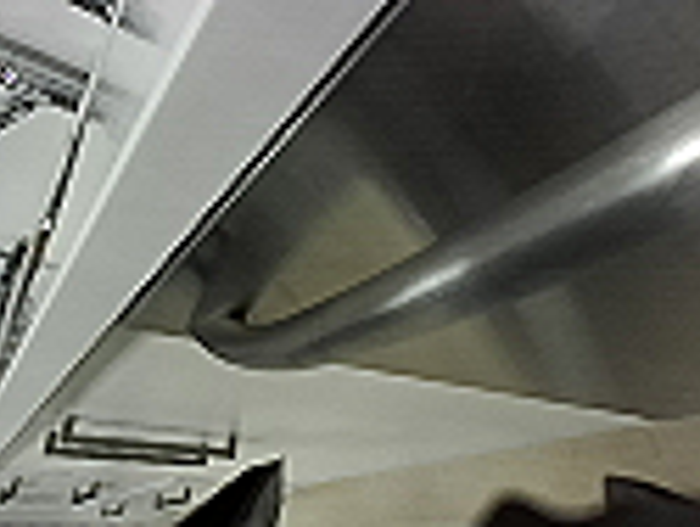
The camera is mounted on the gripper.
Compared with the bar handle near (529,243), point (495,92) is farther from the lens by 30 mm.
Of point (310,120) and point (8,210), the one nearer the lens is point (310,120).
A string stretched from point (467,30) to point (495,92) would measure 26 mm.
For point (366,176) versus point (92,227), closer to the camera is point (366,176).
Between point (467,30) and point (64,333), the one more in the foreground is point (467,30).
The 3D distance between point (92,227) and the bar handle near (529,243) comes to 193 mm.
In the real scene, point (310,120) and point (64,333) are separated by 249 mm, point to point.
